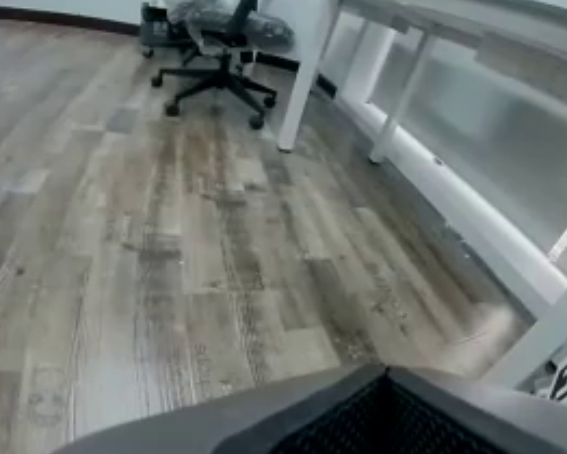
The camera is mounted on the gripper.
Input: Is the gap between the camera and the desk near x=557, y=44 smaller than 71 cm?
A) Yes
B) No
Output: A) Yes
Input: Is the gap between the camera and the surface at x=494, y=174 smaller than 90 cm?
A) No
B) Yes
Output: A) No
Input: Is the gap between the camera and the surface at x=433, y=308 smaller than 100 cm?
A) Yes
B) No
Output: A) Yes
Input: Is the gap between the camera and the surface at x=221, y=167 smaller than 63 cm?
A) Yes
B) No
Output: B) No
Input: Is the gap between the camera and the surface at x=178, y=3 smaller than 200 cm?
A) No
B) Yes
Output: B) Yes
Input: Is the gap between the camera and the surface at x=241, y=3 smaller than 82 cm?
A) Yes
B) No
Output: B) No
